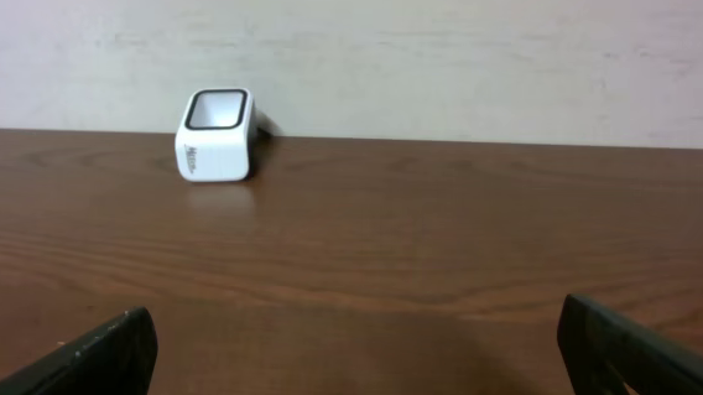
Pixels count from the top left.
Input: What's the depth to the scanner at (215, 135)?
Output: Close to 46.7 centimetres.
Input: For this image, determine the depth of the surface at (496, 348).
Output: Its depth is about 29.3 centimetres.
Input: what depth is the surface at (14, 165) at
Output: The depth is 55.0 centimetres.
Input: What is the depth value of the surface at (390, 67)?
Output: The depth is 55.3 centimetres.
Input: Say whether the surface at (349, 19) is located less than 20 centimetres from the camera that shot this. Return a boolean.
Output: False
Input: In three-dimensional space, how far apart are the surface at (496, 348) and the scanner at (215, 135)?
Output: roughly 36.5 centimetres
